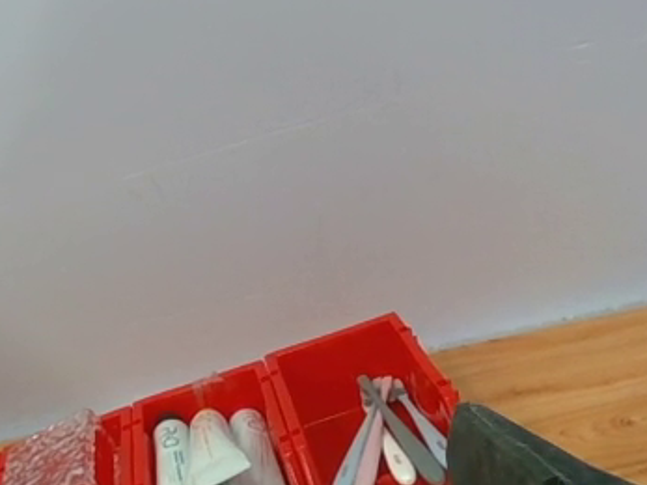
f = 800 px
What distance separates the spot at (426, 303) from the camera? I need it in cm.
around 78.5 centimetres
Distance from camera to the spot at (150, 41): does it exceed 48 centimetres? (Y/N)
Y
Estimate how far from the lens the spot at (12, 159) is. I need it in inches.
around 28.7 inches
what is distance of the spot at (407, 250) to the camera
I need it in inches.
around 30.1 inches
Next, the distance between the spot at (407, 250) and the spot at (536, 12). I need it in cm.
around 22.8 centimetres
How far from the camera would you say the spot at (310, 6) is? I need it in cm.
around 68.0 centimetres
